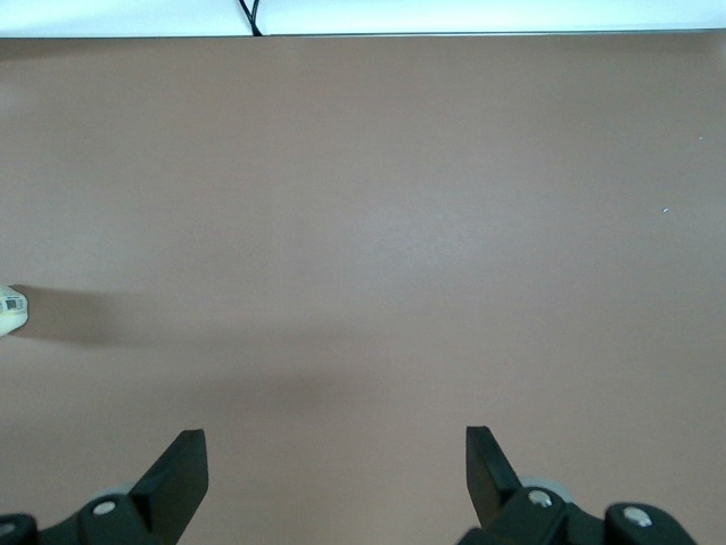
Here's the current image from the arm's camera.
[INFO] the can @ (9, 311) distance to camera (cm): 60.4
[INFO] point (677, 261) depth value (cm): 64.9
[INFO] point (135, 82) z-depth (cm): 64.0
